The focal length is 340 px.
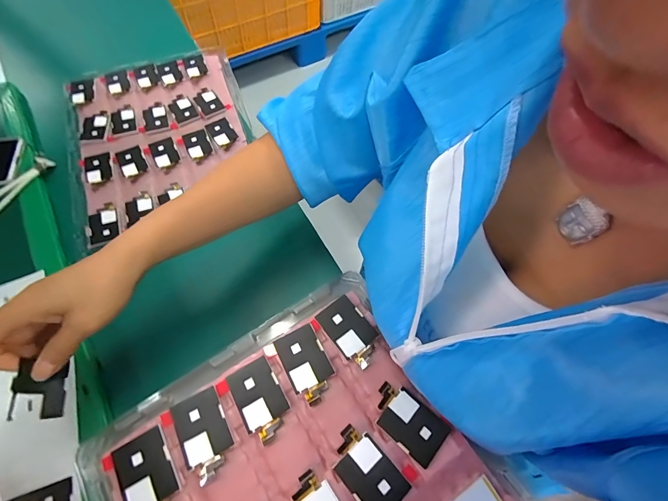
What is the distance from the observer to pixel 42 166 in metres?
0.45

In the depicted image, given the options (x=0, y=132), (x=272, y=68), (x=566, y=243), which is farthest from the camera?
(x=272, y=68)

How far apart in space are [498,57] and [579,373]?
6.34 inches

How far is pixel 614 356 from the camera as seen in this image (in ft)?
0.46

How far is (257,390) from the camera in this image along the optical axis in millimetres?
267

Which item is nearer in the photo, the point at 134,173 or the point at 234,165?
the point at 234,165

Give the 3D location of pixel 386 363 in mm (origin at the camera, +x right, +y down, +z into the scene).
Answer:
(43, 93, 282)

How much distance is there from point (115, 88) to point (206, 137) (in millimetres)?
175

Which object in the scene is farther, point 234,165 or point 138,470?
point 234,165

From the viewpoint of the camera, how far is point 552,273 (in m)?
0.20

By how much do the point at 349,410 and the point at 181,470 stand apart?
0.418 ft

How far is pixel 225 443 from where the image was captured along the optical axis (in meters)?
0.25

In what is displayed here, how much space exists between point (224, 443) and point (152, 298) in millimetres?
233

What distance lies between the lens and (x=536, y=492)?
252 mm

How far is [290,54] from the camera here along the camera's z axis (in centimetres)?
155.6

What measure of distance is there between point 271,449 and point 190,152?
0.40 metres

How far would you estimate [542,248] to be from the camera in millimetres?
203

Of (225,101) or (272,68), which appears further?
(272,68)

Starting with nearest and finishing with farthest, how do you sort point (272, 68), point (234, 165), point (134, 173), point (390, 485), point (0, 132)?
point (390, 485)
point (234, 165)
point (134, 173)
point (0, 132)
point (272, 68)

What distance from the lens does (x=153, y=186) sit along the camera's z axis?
1.510ft

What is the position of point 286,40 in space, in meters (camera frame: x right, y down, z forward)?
(-0.208, -0.911, 1.486)

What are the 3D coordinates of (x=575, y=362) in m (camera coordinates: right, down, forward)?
(0.109, 0.051, 0.155)

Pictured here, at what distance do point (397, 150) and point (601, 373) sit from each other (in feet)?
0.61
